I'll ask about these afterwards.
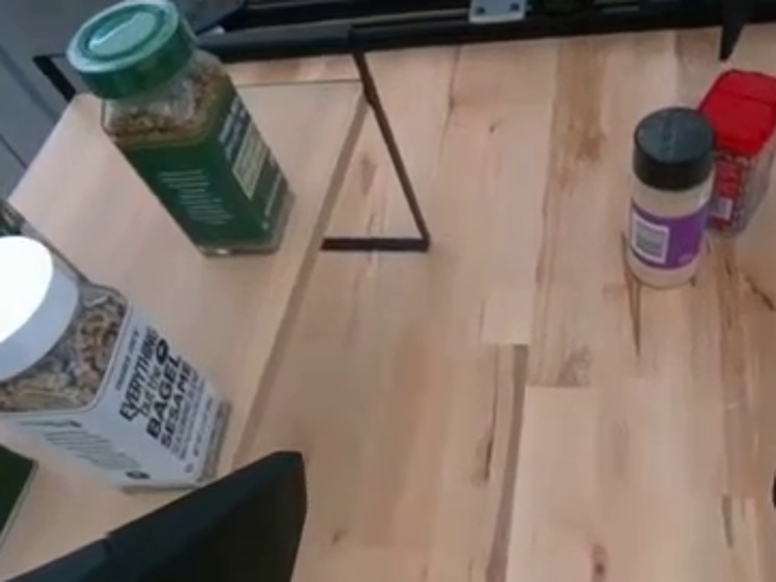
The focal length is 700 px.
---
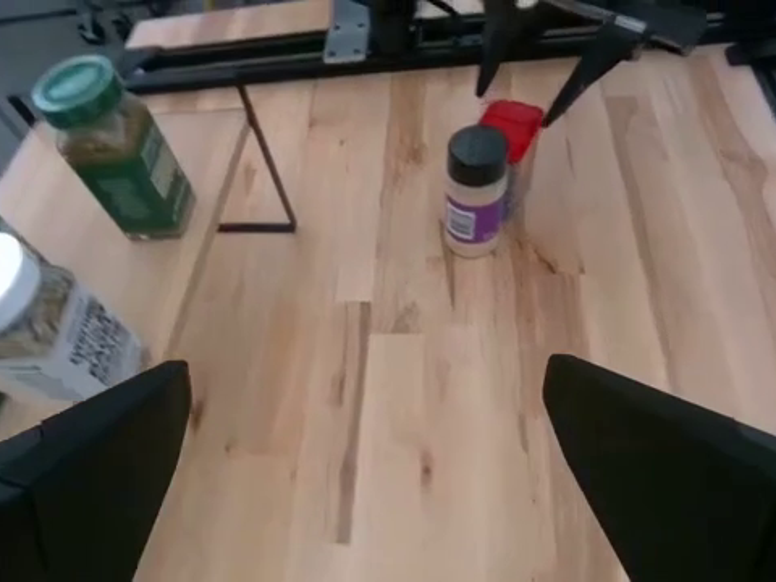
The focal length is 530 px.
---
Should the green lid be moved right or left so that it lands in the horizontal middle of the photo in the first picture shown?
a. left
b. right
b. right
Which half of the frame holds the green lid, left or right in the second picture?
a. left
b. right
a. left
